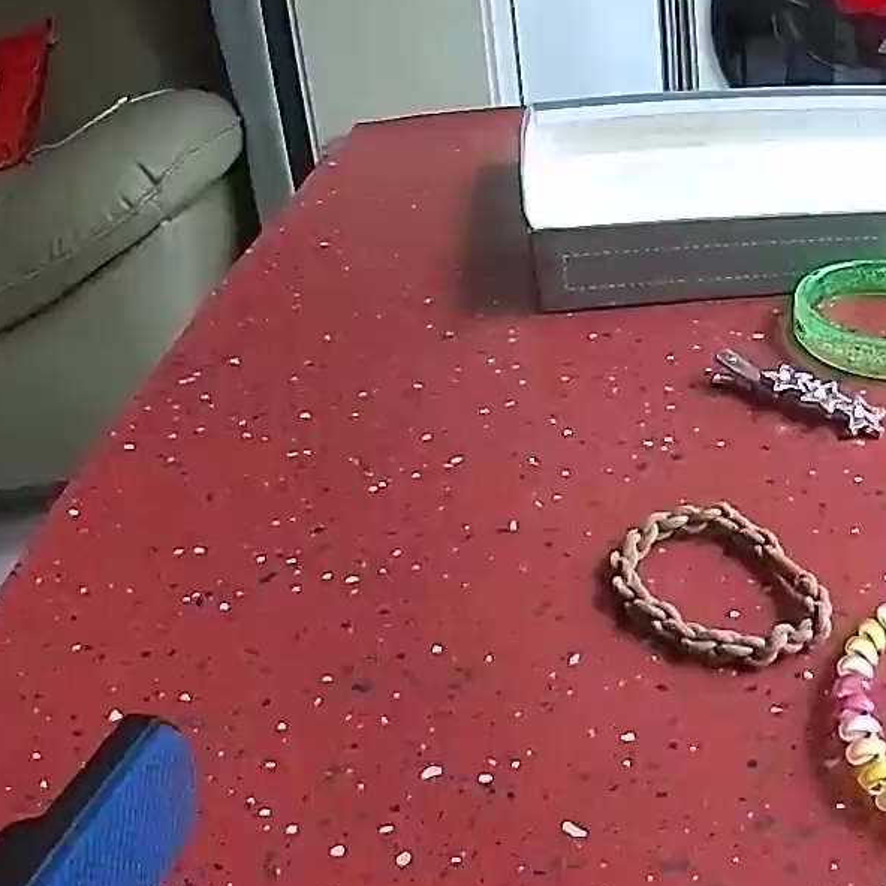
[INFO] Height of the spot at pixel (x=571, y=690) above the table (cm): 0.0
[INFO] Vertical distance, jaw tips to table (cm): 7.0
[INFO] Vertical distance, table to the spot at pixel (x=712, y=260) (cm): 2.0
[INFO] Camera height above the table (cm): 17.4
